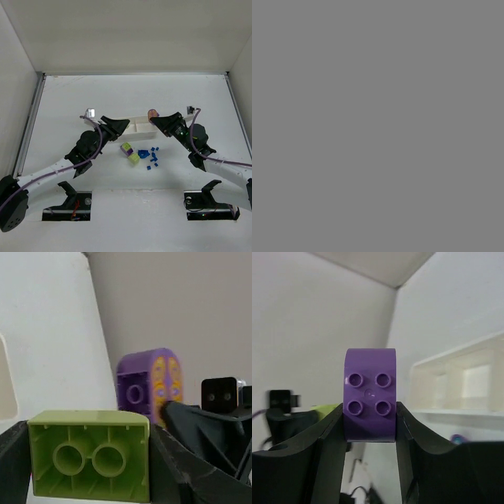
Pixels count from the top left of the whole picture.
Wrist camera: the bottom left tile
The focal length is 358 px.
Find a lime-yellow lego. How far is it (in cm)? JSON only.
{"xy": [89, 457], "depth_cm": 13.3}
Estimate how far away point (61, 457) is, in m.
0.13
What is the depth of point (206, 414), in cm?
26.8
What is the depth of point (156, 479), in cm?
12.4
